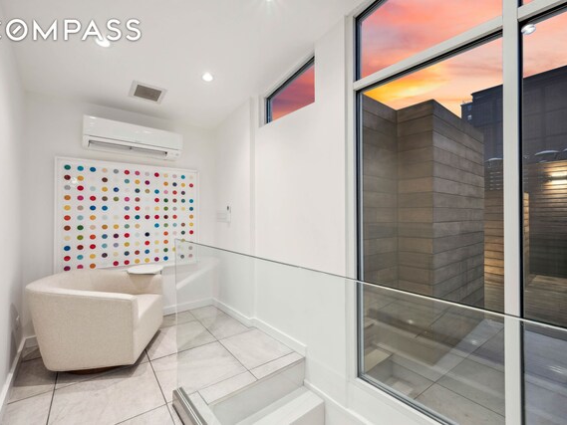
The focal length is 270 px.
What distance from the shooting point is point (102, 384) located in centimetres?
210

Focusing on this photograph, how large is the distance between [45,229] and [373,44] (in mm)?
3509

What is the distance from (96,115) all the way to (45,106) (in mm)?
443

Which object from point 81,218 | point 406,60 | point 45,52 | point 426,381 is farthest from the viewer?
point 81,218

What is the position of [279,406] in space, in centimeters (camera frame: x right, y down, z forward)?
(-3, 128, 177)

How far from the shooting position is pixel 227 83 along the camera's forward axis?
2.76m

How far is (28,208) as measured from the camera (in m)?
2.68

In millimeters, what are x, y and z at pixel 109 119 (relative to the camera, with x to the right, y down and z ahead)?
(-1931, -1027, 2951)

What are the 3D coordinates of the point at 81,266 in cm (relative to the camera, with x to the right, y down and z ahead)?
(-222, 59, 292)

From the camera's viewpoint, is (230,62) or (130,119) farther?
(130,119)

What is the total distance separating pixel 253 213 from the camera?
120 inches

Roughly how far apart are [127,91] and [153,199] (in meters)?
1.25

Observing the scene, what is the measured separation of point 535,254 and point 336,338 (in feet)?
3.70

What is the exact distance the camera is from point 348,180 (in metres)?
1.94

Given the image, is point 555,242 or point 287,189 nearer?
point 555,242

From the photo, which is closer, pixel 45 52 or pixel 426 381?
pixel 426 381

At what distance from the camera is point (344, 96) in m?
1.94

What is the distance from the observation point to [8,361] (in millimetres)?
1982

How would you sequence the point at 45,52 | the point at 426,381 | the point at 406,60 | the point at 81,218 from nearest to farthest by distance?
the point at 426,381
the point at 406,60
the point at 45,52
the point at 81,218

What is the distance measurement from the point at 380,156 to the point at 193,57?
179cm

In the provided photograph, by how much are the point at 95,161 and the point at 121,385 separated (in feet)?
7.55

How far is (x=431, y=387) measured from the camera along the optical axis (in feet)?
4.54

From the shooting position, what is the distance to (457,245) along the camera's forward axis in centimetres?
152
